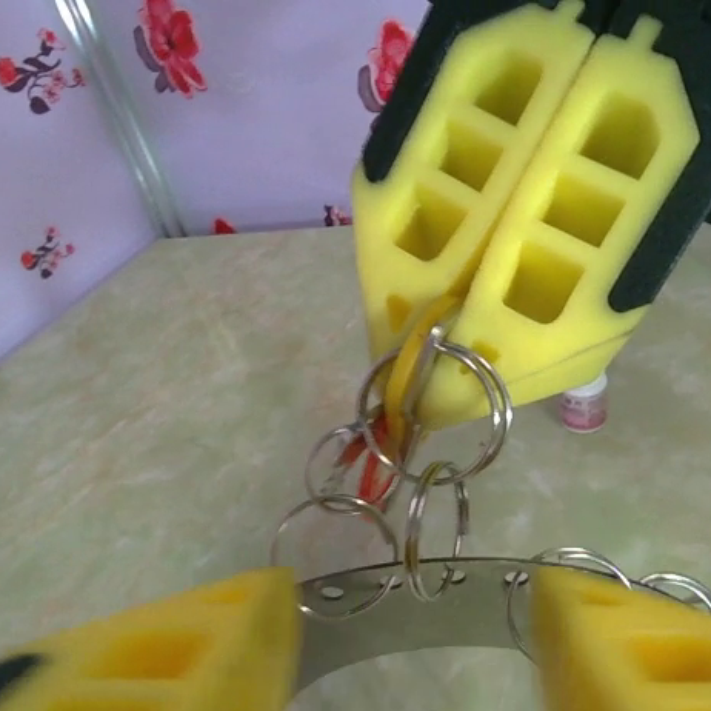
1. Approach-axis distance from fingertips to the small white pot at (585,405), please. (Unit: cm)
approximately 23.0 cm
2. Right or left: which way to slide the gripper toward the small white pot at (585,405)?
right
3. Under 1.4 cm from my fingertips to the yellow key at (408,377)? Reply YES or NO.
NO
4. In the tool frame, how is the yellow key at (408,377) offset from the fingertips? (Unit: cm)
left: 0.1 cm; up: 2.5 cm; forward: 1.4 cm
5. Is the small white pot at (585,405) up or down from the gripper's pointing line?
down
